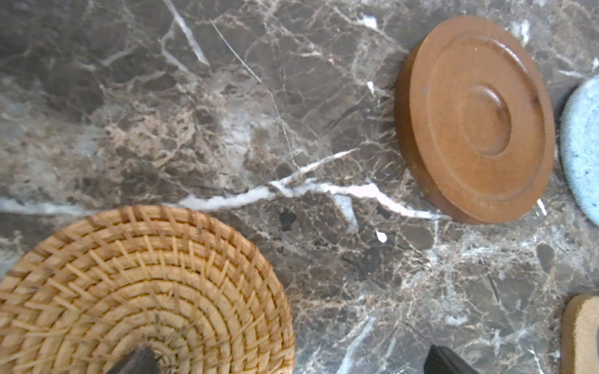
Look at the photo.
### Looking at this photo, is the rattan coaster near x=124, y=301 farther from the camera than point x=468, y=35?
no

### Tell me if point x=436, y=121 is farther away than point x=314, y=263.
yes

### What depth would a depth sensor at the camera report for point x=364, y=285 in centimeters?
13

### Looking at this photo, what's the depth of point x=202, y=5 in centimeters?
12

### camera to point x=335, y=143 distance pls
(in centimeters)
14

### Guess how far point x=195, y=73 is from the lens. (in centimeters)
12

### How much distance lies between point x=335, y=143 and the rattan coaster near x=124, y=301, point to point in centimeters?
11

